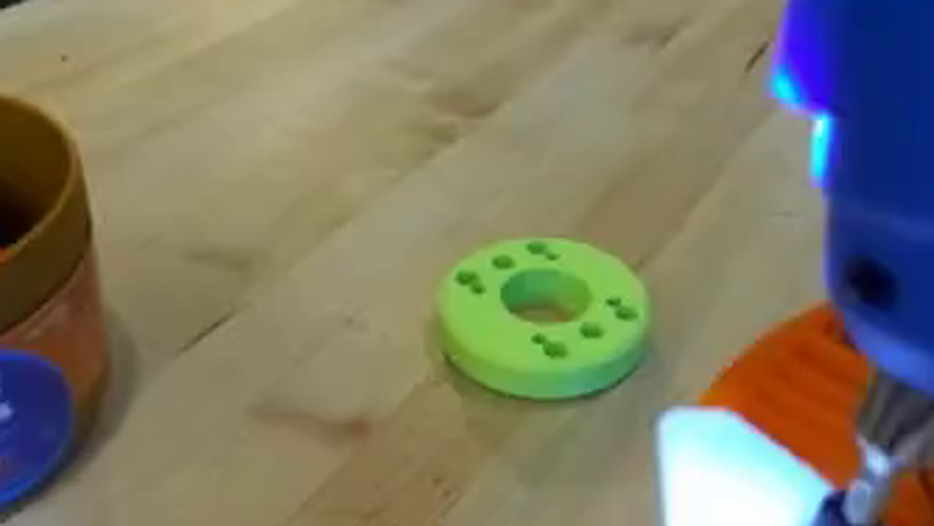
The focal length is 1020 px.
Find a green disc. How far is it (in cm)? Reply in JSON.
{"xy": [543, 303], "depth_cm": 44.1}
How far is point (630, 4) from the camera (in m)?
0.728
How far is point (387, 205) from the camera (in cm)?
50.0
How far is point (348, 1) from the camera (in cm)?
68.8
